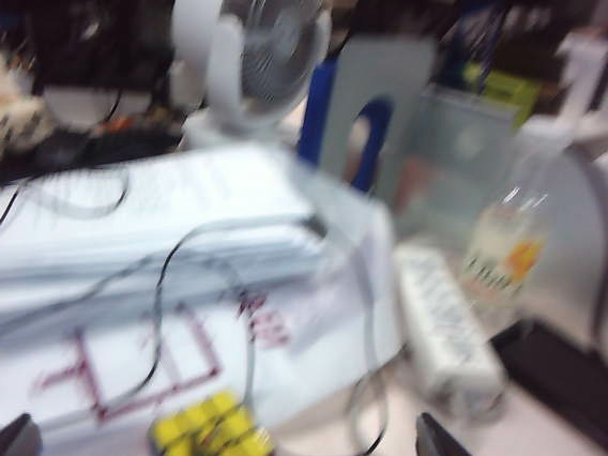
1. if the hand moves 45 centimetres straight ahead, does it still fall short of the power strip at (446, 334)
No
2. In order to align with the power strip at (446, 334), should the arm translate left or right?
right
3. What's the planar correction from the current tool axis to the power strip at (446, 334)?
Right by 15.5 centimetres; down by 21.5 centimetres
